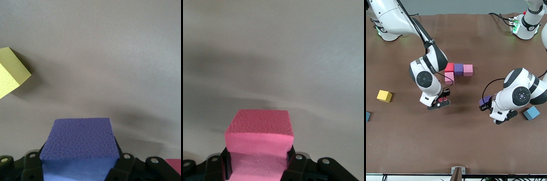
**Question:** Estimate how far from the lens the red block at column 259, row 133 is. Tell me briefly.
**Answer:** Depth: 12.3 centimetres.

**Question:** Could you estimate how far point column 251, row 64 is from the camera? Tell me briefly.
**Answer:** Its depth is about 21.8 centimetres.

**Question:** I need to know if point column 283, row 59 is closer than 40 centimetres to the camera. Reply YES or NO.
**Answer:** YES.

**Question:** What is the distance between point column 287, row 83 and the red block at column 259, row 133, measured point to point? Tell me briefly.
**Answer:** approx 11.2 centimetres

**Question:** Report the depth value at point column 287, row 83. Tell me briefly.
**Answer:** 21.9 centimetres or so.

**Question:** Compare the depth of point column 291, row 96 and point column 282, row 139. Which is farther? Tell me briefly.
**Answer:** Looks like point column 291, row 96.

